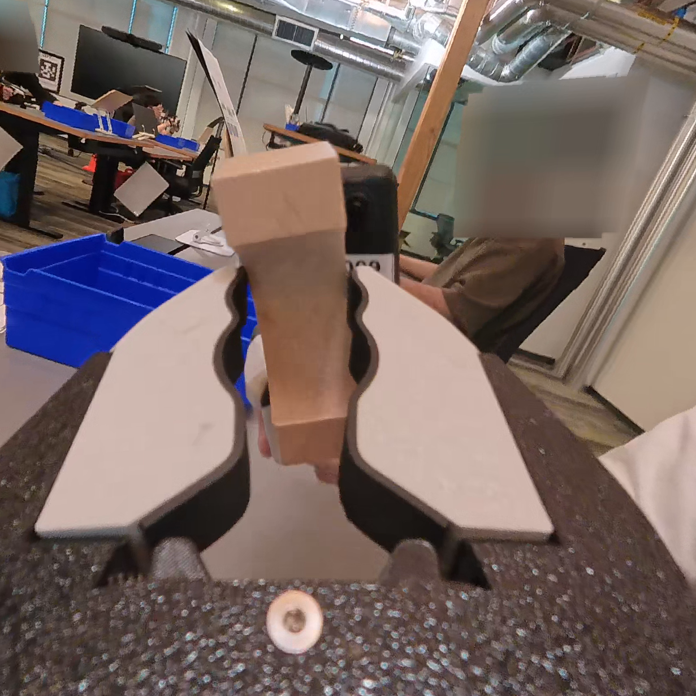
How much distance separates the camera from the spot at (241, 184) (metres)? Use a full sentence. From where the picture was taken, the spot at (241, 184) is about 0.103 metres away.
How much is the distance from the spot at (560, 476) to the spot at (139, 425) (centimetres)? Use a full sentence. The spot at (560, 476) and the spot at (139, 425) sit about 6.7 centimetres from each other.
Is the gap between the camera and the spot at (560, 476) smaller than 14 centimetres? yes
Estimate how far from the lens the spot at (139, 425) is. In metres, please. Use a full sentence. The range from the camera to the spot at (139, 425) is 0.074 metres.
